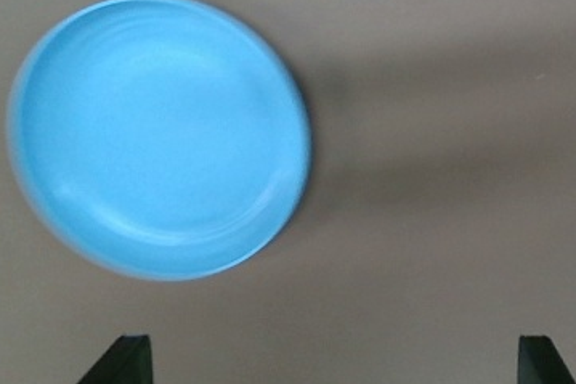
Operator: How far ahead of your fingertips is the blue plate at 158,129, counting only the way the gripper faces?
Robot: 26.9 centimeters along the approach axis.
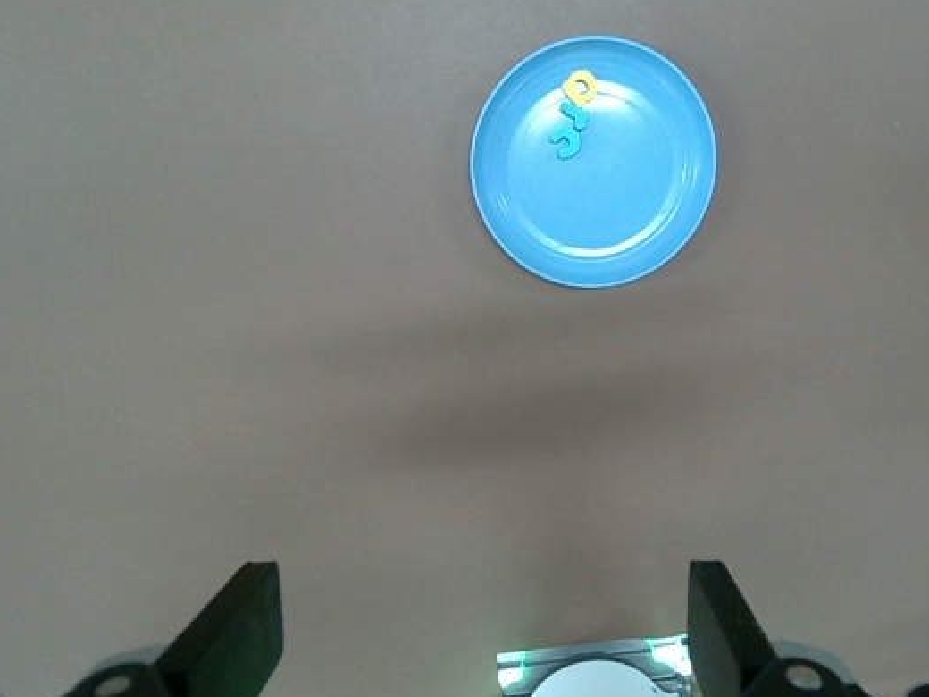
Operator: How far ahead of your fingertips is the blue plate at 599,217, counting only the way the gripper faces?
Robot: 42.6 centimeters along the approach axis.
